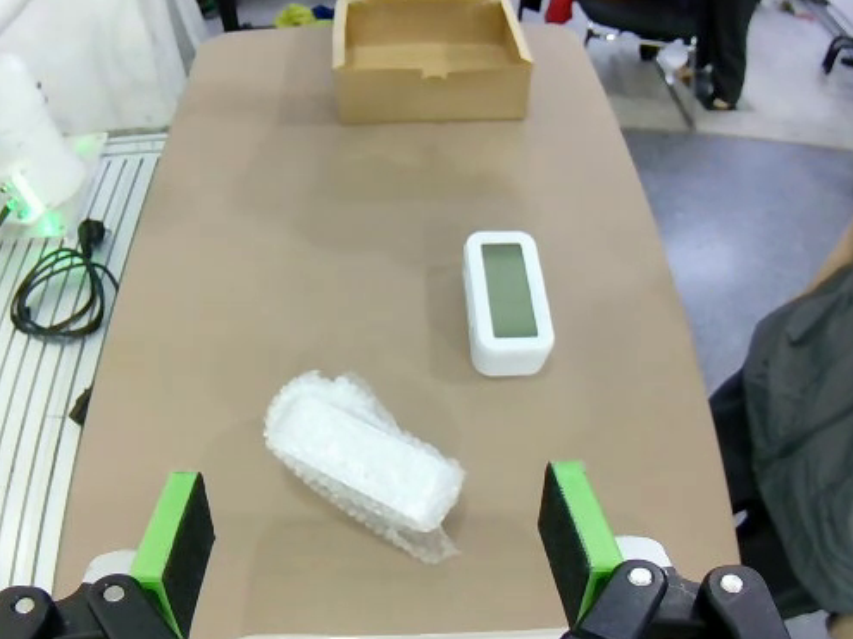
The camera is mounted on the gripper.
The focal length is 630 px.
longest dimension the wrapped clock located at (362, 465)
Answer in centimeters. At its longest, the wrapped clock located at (362, 465) measures roughly 15.6 cm.
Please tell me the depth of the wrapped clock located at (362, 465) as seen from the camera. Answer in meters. The wrapped clock located at (362, 465) is at a depth of 0.442 m.
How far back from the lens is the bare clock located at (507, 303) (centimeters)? The distance between the lens and the bare clock located at (507, 303) is 55.8 cm.
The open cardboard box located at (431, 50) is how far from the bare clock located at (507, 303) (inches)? The estimated distance from the open cardboard box located at (431, 50) to the bare clock located at (507, 303) is 19.2 in.
